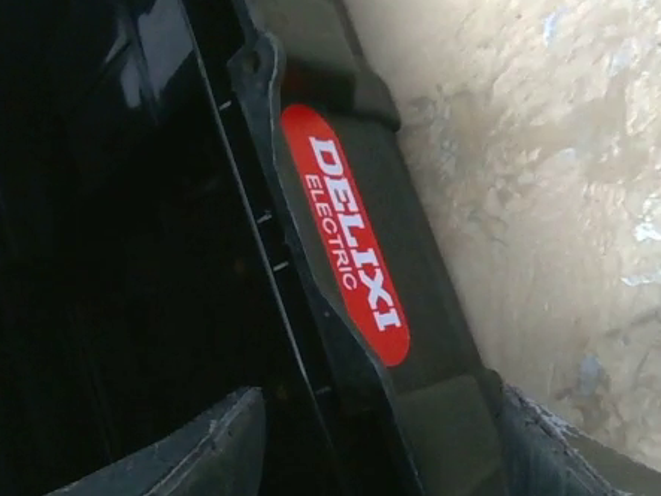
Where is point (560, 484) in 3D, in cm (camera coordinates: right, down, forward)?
(3.2, 3.4, 8.8)

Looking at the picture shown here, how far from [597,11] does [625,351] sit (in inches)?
4.37

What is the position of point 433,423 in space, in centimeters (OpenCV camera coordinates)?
(2.5, 4.3, 15.7)

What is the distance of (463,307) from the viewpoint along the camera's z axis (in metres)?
0.24

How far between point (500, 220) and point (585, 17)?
7.3cm

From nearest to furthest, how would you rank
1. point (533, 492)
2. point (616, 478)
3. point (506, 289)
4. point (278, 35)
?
1. point (616, 478)
2. point (533, 492)
3. point (278, 35)
4. point (506, 289)

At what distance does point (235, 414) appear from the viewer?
4.66 inches

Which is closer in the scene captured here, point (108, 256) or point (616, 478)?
point (616, 478)

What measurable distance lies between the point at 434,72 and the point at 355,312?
122 mm

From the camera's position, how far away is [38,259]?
34.4 cm

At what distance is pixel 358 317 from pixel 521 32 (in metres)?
0.12

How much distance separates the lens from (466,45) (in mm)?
239

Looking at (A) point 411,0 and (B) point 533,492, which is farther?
(A) point 411,0

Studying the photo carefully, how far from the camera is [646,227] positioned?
0.20 metres

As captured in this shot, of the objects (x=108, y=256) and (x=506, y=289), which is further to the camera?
(x=108, y=256)

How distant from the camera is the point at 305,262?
0.518 feet

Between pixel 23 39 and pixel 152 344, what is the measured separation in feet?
0.55

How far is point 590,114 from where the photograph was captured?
0.21 m

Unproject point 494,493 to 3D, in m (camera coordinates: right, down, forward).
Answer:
(0.045, 0.068, 0.173)

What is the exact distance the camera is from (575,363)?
0.707 feet

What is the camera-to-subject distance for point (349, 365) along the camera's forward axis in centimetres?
14.9

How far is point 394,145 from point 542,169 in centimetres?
5.4

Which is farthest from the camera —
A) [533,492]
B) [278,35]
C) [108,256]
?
[108,256]
